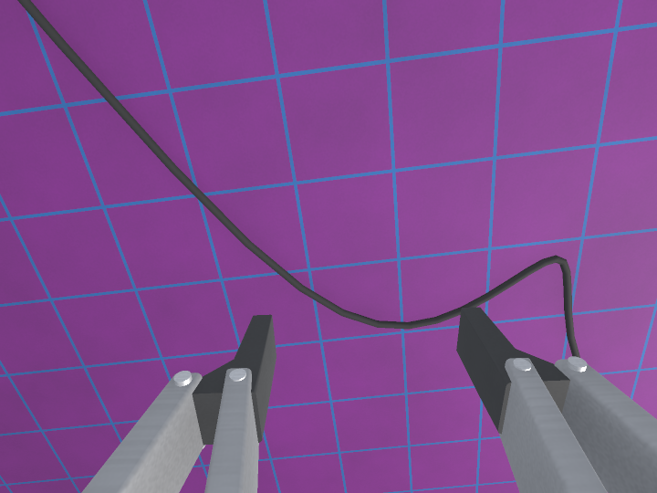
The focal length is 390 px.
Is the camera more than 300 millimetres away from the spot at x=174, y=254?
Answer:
no
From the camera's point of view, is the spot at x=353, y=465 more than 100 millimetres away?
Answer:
yes
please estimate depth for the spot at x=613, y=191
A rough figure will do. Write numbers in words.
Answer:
one hundred sixty-two millimetres
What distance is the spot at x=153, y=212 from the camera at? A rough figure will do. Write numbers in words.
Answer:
one hundred sixty-four millimetres
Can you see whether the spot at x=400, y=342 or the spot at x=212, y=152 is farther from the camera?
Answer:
the spot at x=400, y=342
